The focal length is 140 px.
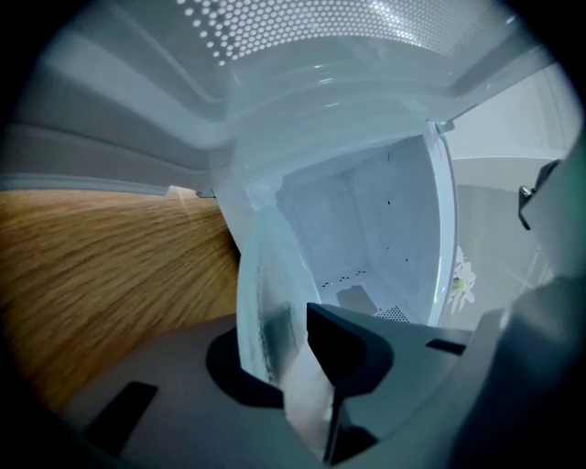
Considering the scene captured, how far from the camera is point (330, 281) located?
0.364 metres

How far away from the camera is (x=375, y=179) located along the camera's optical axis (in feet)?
0.685

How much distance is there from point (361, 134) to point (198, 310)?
0.537 ft

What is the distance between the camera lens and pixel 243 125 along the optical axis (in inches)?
1.97

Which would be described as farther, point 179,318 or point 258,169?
point 258,169

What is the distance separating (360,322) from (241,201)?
11.2 cm

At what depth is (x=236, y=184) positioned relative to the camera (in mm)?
97

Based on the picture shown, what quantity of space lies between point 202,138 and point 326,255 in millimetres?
361

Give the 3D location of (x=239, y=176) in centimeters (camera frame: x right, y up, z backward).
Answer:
(-3.7, 4.1, -8.9)

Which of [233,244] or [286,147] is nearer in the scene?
[286,147]

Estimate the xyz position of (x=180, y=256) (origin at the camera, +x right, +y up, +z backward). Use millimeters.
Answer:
(-73, -13, -75)

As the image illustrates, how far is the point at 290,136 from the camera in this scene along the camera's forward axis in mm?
68

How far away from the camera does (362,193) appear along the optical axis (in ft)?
0.922

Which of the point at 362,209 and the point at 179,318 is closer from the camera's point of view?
the point at 179,318

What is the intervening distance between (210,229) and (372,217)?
0.302 meters

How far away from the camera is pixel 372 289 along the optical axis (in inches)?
11.11

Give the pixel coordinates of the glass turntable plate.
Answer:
[265, 310]

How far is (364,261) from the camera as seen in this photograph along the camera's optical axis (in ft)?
1.187
